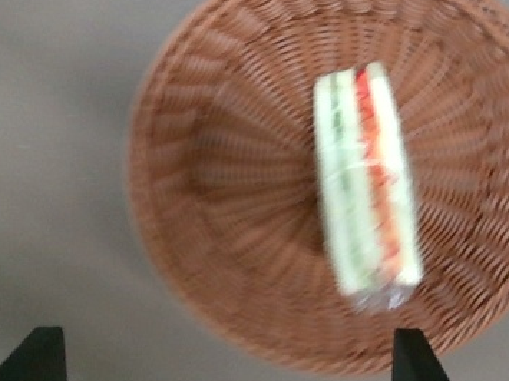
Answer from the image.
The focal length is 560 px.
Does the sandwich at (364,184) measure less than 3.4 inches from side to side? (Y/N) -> Y
